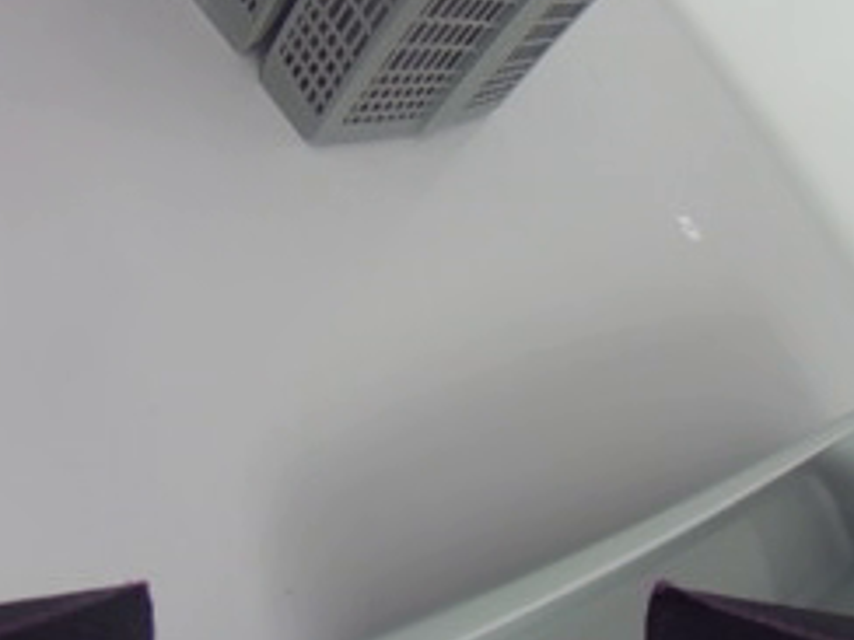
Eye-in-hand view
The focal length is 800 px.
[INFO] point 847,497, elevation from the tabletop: 2 cm
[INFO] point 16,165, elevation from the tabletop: 0 cm
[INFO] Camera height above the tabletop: 22 cm
